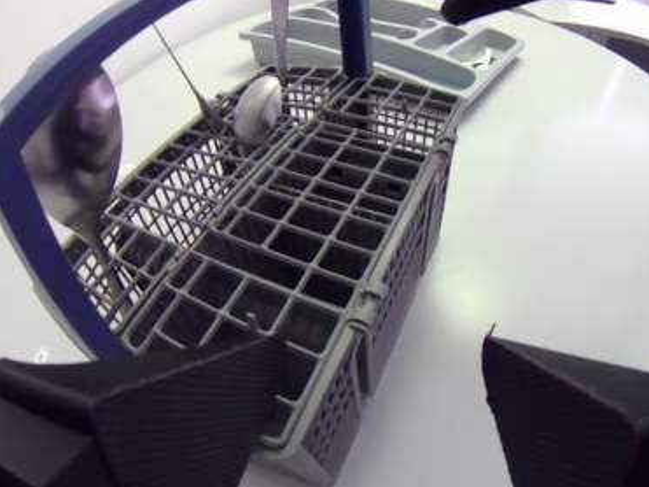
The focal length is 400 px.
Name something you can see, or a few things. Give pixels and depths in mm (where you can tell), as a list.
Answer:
- organizer [382,35]
- spoon [79,132]: 100 mm

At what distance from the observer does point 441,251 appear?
293mm

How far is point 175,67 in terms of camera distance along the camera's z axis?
0.608 meters

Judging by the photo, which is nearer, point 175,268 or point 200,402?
point 200,402

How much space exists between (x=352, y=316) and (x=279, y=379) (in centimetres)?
3.2

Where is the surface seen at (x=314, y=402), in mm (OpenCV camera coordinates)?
(-4, 45, 109)

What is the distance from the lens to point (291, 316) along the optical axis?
0.130 meters

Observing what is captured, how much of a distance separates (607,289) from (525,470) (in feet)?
0.863

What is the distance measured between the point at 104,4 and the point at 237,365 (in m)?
0.723

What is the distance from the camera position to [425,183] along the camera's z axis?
6.72 inches

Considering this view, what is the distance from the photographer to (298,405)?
10.4 centimetres

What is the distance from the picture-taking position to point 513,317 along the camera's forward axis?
0.248m

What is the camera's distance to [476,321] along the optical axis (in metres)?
0.250

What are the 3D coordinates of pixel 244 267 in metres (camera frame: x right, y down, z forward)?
(-0.033, 0.009, 0.157)

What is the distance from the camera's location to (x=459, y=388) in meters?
0.221

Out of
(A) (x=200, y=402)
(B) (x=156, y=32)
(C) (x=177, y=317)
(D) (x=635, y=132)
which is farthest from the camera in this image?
(B) (x=156, y=32)

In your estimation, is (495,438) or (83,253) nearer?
(83,253)
